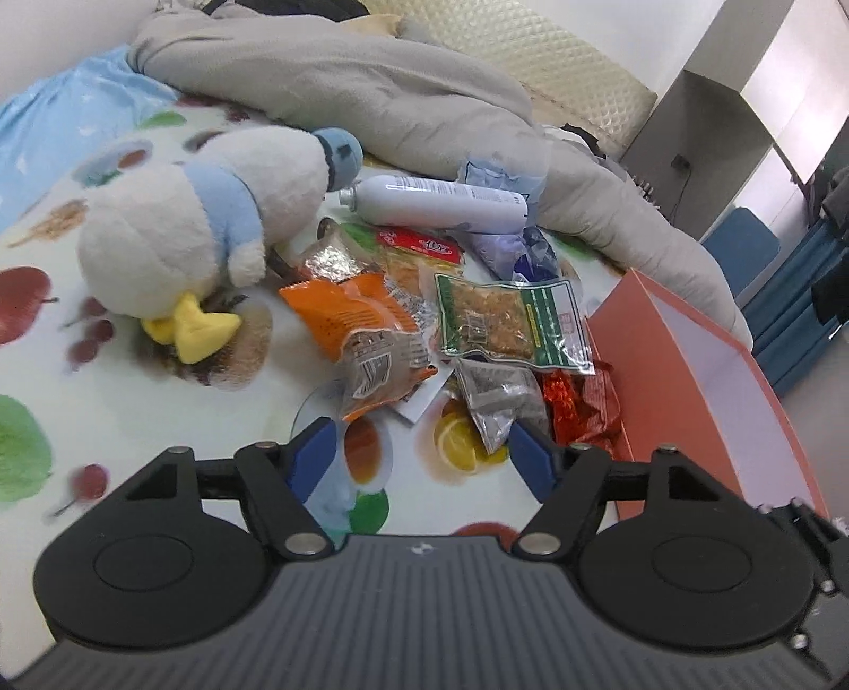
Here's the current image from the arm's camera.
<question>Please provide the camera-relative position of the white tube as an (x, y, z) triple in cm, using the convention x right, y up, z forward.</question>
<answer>[-4.3, 14.2, 41.0]</answer>
